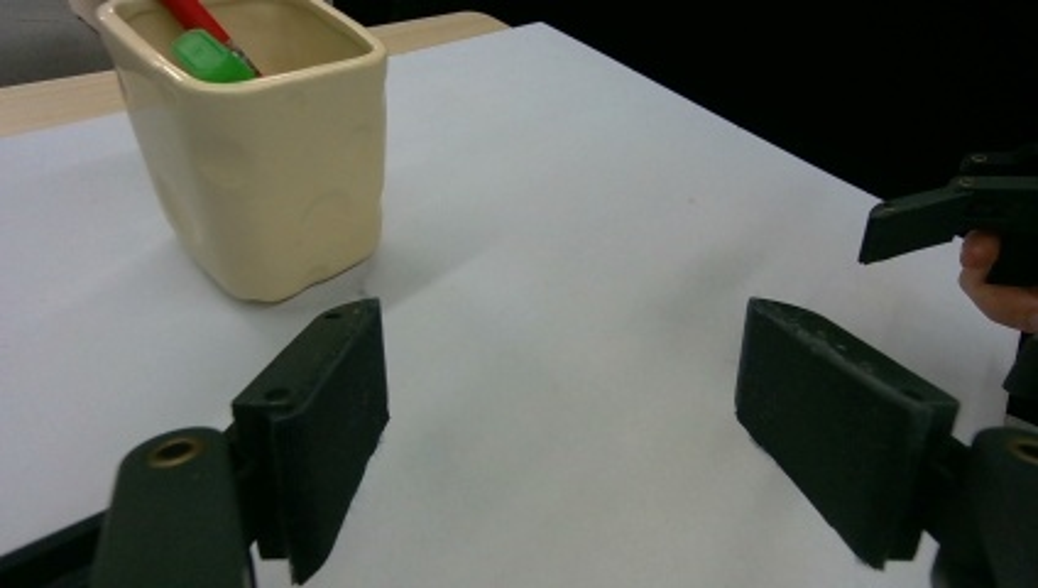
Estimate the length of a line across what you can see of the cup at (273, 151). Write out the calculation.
True size ≈ 9.7 cm
Edge pixels: (143, 151), (383, 151)
Size in pixels = 383 - 143 = 240 px
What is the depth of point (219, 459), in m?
0.062
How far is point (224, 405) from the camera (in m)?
0.215
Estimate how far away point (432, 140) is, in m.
0.380
